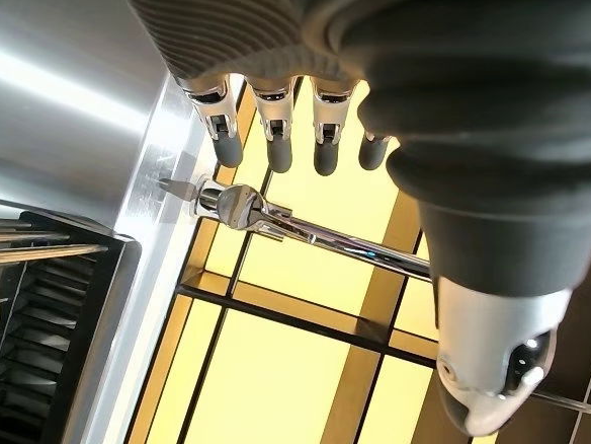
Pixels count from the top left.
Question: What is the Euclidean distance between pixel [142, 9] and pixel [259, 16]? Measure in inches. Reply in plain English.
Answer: The distance of pixel [142, 9] from pixel [259, 16] is about 1.0 inches.

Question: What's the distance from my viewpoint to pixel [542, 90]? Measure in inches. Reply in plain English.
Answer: Pixel [542, 90] is at a depth of 1.6 inches.

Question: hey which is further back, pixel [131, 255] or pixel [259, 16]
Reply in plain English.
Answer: Of the pair pixel [131, 255] and pixel [259, 16], the one farther out is pixel [131, 255].

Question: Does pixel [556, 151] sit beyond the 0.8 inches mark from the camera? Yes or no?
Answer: Yes

